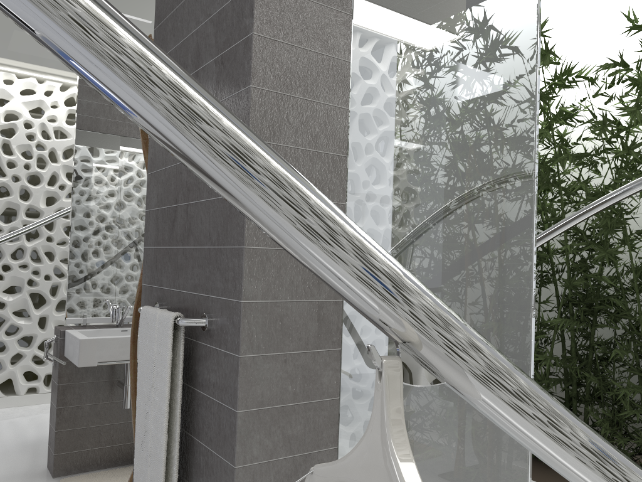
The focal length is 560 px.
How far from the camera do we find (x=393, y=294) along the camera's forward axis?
49 centimetres

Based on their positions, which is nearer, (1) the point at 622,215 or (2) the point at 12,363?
(1) the point at 622,215

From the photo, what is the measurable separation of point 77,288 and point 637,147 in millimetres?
3710

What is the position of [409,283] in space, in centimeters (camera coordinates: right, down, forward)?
(8, 4, 50)

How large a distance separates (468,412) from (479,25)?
1291 millimetres

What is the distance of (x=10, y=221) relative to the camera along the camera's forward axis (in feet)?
20.3

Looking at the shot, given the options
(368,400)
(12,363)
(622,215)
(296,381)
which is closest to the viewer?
(296,381)

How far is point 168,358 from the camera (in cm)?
151

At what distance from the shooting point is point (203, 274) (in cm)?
156

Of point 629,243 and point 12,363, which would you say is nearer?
point 629,243

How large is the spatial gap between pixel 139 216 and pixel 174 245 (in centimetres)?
200

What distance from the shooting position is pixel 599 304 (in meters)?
4.53

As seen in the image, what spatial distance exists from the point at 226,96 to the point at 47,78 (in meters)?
4.67

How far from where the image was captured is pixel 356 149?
5.15 feet

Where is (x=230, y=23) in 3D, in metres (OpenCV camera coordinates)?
(-0.24, -0.58, 1.50)

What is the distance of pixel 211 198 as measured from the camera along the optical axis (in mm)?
1540

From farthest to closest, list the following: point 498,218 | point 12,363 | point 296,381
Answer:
point 12,363 > point 498,218 > point 296,381

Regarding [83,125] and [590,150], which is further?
[590,150]

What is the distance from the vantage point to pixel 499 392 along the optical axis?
0.52 meters

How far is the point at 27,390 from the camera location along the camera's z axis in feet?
17.3

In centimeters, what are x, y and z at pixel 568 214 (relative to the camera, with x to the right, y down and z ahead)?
(226, -24, 509)

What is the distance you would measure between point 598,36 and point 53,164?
5197 mm

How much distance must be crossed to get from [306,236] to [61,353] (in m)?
3.21
